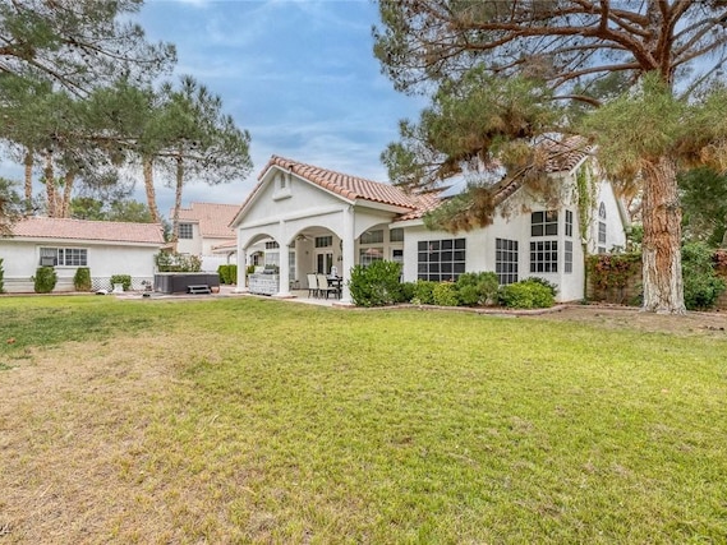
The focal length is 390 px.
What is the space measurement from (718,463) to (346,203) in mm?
12060

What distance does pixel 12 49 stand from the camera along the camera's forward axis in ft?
24.6

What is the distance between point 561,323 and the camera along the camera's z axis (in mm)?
10159

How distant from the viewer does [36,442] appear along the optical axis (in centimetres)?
356

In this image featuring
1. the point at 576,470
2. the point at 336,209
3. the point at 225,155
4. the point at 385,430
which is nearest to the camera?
the point at 576,470

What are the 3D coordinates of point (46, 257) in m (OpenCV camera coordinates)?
(-18.89, -0.91, 22.38)

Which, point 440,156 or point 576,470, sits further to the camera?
point 440,156

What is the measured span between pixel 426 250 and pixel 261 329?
311 inches

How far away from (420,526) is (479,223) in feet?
33.3

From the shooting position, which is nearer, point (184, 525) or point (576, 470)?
point (184, 525)

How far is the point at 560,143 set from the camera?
11.2m

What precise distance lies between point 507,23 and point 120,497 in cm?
1209

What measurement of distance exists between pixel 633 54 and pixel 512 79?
4.99 metres

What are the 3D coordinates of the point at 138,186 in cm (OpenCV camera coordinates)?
(-603, -229, 1016)

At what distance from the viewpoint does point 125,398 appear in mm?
4627

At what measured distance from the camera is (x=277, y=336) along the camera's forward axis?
845cm

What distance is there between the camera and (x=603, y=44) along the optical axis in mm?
11594

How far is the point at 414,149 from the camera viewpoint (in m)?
11.1

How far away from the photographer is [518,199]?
1204 cm

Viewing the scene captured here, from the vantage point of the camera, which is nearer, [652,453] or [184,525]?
[184,525]

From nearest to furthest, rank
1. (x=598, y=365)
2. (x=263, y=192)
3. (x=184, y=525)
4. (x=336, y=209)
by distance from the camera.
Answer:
(x=184, y=525) → (x=598, y=365) → (x=336, y=209) → (x=263, y=192)

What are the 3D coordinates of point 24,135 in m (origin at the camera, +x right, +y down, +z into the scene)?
(-6.46, -2.61, 7.15)

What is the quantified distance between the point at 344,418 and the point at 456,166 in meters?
8.81
